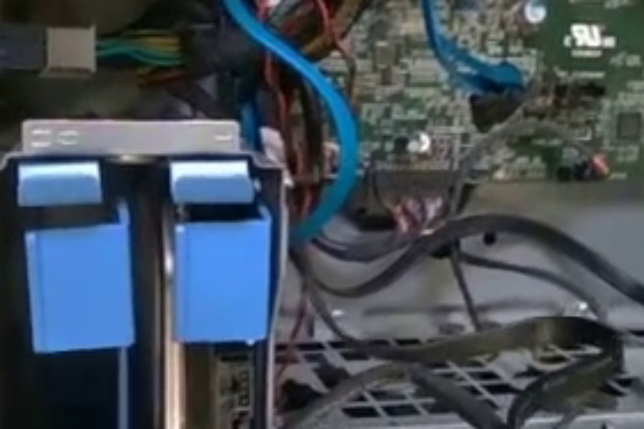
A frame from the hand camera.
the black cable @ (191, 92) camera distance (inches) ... 10.9
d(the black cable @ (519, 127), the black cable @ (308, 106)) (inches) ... 4.6
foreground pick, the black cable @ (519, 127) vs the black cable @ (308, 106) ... black cable @ (308, 106)
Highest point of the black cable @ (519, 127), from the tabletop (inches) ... 0.9
